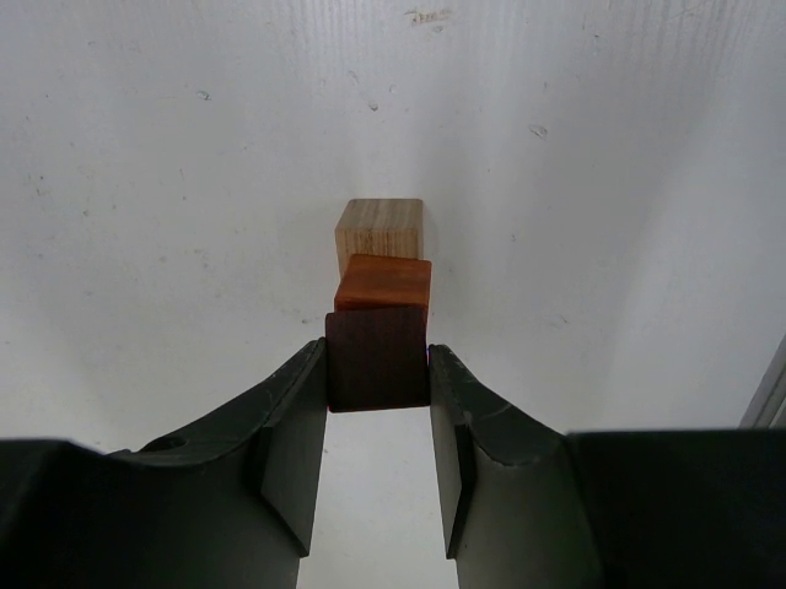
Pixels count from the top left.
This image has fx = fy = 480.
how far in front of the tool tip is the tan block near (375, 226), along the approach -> Approx. 4.6 centimetres.
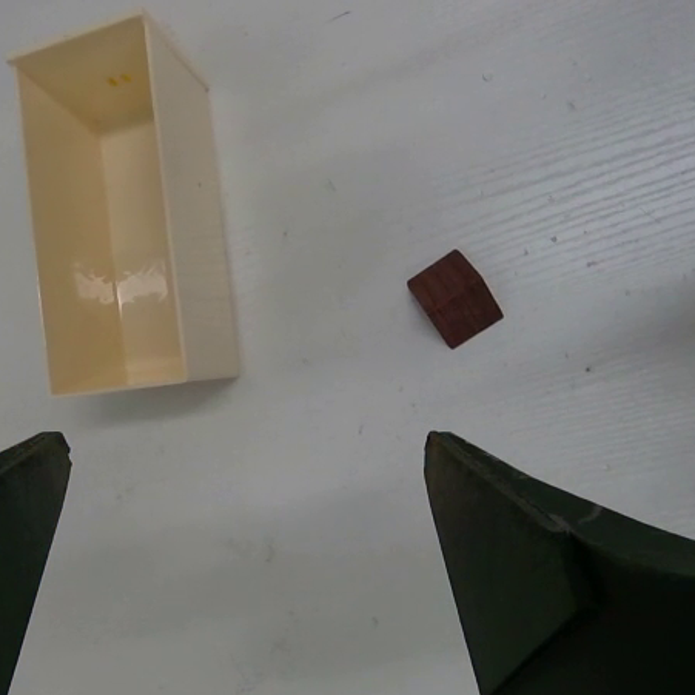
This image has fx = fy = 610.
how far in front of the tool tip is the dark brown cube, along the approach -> Approx. 12.7 centimetres.
